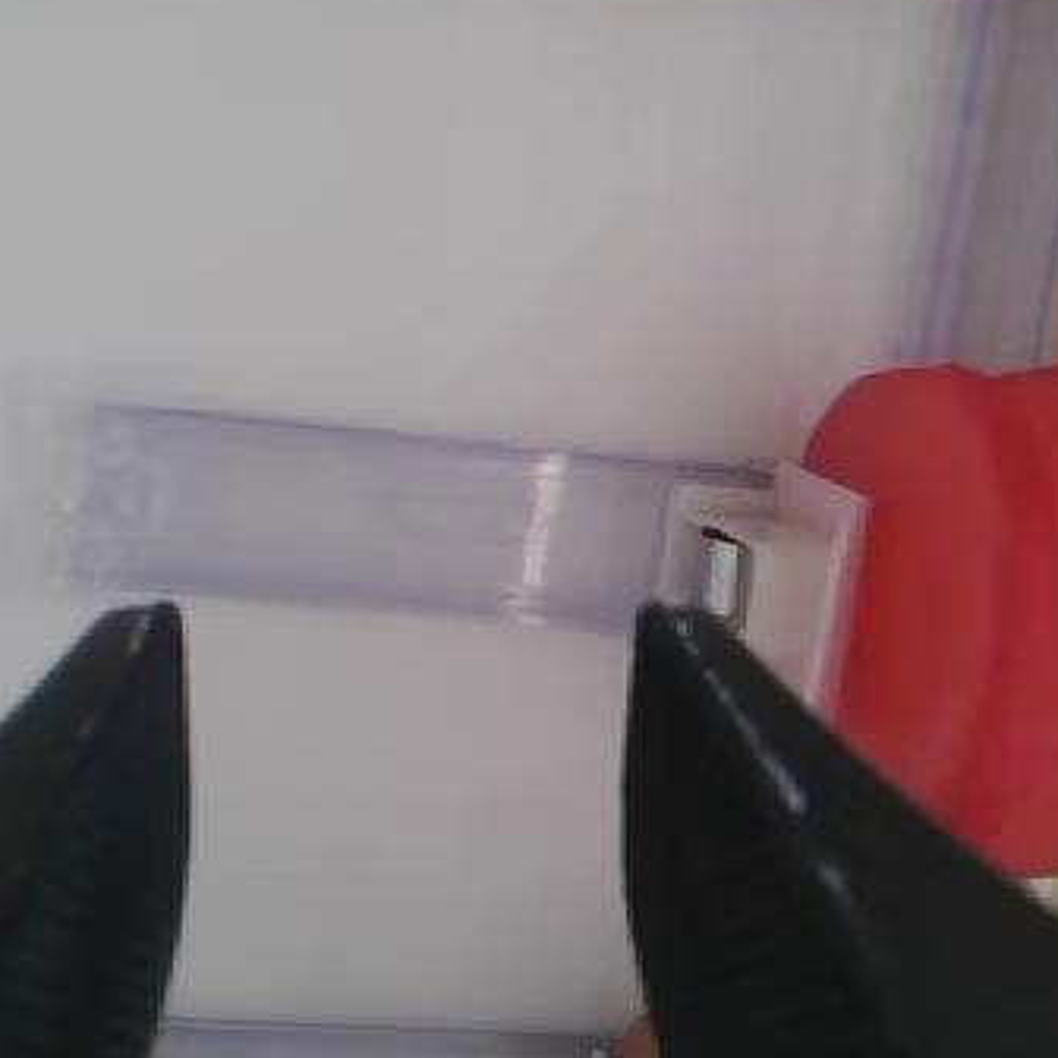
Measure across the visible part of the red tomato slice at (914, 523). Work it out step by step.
True size ≈ 6.6 cm
Edges: (896, 371), (947, 800)
Apparent size = sqrt((947 - 896)^2 + (800 - 371)^2) = 432 px
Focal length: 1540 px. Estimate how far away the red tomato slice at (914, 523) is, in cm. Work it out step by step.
Depth = focal length * true size / apparent size = 1540 * 6.6 / 432 = 23.5 cm
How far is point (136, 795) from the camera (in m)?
0.10
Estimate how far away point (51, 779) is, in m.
0.09
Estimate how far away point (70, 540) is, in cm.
27.7
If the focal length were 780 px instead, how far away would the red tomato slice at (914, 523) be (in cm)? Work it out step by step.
Depth = focal length * true size / apparent size = 780 * 6.6 / 432 = 11.9 cm
